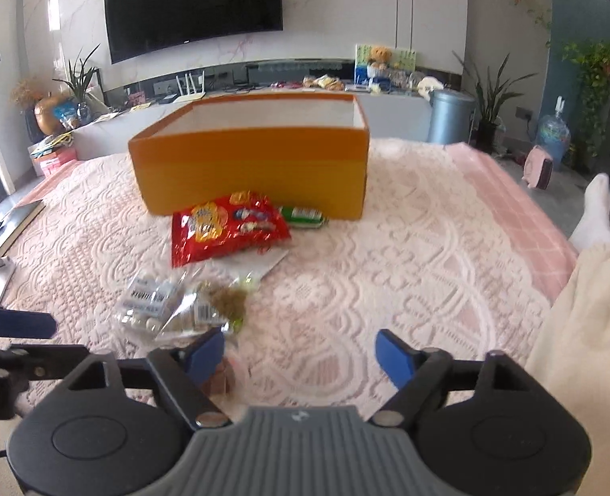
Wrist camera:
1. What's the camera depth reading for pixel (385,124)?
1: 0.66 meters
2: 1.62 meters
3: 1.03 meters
2
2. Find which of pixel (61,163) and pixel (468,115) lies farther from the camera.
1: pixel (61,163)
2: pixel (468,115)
1
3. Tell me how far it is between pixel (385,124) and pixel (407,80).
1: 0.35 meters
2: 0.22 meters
1
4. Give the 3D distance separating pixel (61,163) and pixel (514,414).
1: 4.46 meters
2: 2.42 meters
2
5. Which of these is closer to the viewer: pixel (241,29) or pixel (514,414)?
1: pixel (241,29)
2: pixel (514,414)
2
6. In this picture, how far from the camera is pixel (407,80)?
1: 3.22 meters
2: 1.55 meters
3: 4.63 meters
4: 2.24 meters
2
